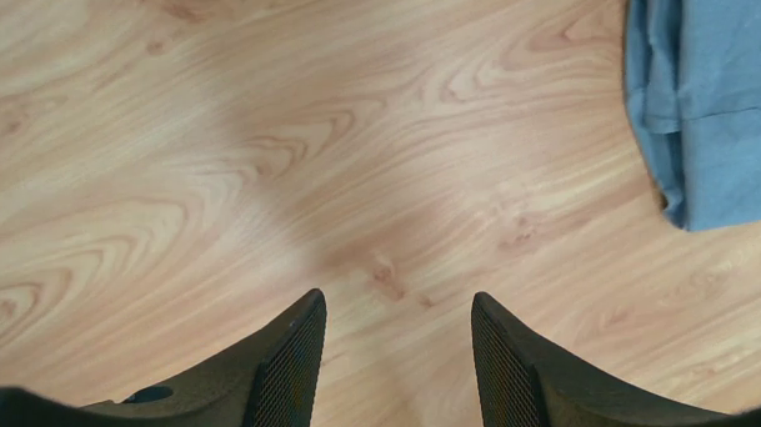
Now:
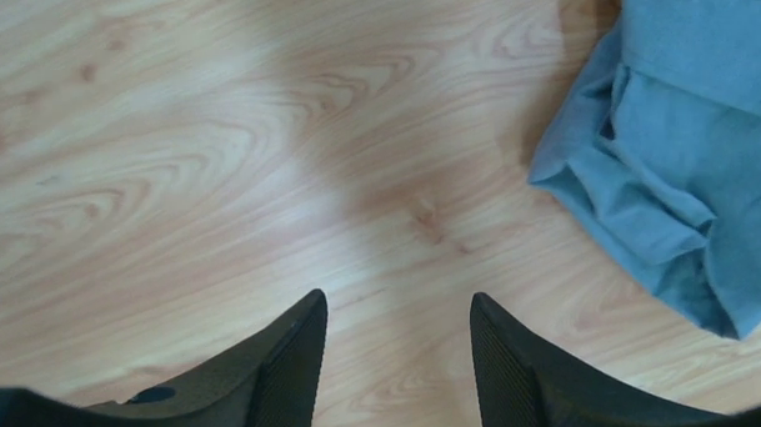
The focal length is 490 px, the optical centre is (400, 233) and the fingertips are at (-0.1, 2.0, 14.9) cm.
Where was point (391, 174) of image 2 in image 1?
[342, 234]
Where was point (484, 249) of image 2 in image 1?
[449, 299]
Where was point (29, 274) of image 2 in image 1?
out of view
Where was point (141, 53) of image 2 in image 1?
[43, 132]
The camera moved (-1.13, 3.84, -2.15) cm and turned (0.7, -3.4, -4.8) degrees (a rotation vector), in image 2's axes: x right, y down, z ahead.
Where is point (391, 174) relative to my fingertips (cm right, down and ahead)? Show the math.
In image 1: (342, 234)
Lens distortion: small
Without the rotation = (342, 234) rotated by (-0.7, 3.4, 4.8) degrees = (371, 236)
Shift in y = 236 - 174 = 62 px
Pixels from centre = 236 - 233 = 3 px
Depth = (focal length * move down - pixels from centre * move ahead) / shift = (490 * 3.84 - 3 * (-2.15)) / 62 = (1881.6 - (-6.45)) / 62 = 1888.05 / 62 = 30.5 cm
Right of the camera = (x - centre x) * depth / focal length = (391 - 400) * 30.5 / 490 = -0.6 cm
Down from the camera = (y - centre y) * depth / focal length = (174 - 233) * 30.5 / 490 = -3.7 cm
Offset = (right, down, depth) - fingertips = (-0.6, -3.7, 30.5) - (-0.1, 2.0, 14.9) = (-0.5, -5.7, 15.6) cm
Would closing now pinch that exact spot? no
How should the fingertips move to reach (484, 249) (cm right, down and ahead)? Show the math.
In image 1: (449, 299)
Lens distortion: small
Without the rotation = (449, 299) rotated by (-0.7, 3.4, 4.8) degrees = (473, 311)
Shift in y = 311 - 249 = 62 px
Pixels from centre = 311 - 233 = 78 px
Depth = (focal length * move down - pixels from centre * move ahead) / shift = (490 * 3.84 - 78 * (-2.15)) / 62 = (1881.6 - (-167.7)) / 62 = 2049.3 / 62 = 33.1 cm
Right of the camera = (x - centre x) * depth / focal length = (484 - 400) * 33.1 / 490 = 5.7 cm
Down from the camera = (y - centre y) * depth / focal length = (249 - 233) * 33.1 / 490 = 1.1 cm
Offset = (right, down, depth) - fingertips = (5.7, 1.1, 33.1) - (-0.1, 2.0, 14.9) = (5.8, -0.9, 18.2) cm
Would closing now pinch that exact spot? no
